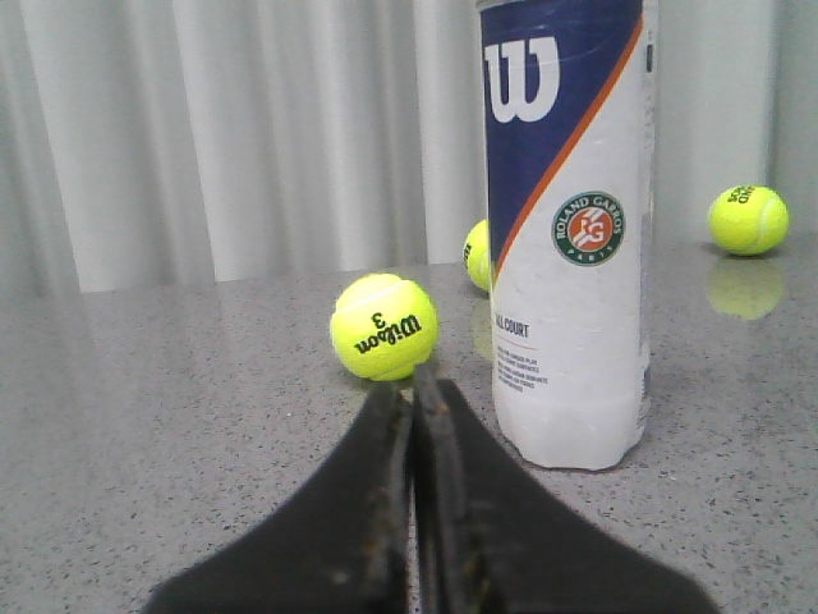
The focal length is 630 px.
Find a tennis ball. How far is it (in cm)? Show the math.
Location: (385, 319)
Opposite edges: (330, 327), (437, 327)
Span in the image = 437 - 330 = 107 px
True span: about 6.6 cm
Depth = focal length * true span / span in the image = 630 * 6.6 / 107 = 38.9 cm
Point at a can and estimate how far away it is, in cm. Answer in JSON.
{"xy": [569, 64], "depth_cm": 23.6}
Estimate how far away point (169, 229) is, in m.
0.687
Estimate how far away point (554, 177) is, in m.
0.249
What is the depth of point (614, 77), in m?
0.237
